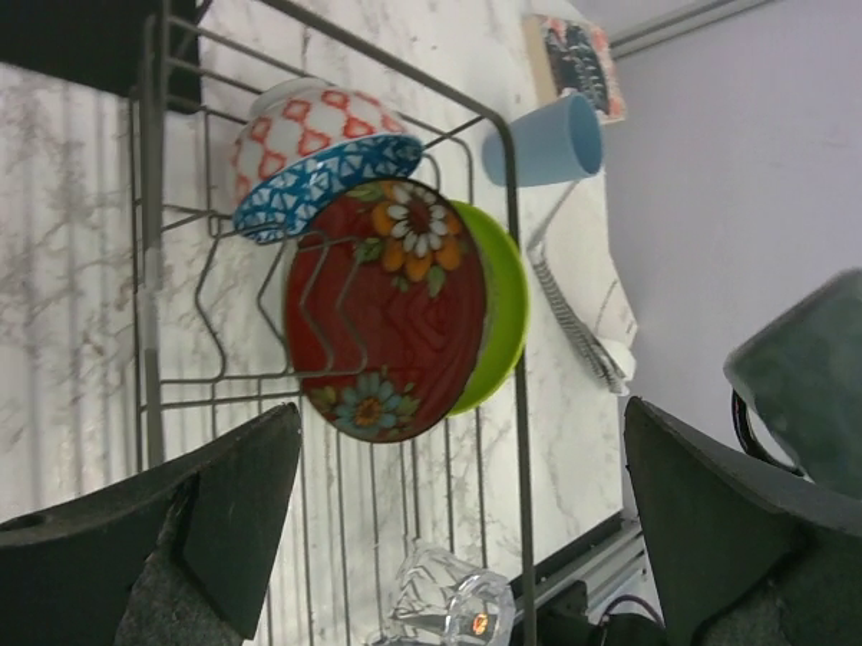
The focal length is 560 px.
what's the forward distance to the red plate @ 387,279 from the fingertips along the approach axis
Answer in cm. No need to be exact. 17 cm
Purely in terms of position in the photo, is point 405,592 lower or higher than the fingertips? Lower
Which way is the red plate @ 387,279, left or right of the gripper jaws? Left
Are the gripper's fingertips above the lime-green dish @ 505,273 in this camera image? No
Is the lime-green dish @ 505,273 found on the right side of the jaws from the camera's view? Yes
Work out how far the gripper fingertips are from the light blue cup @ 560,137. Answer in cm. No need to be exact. 42 cm
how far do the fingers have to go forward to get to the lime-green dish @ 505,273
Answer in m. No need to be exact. 0.19 m
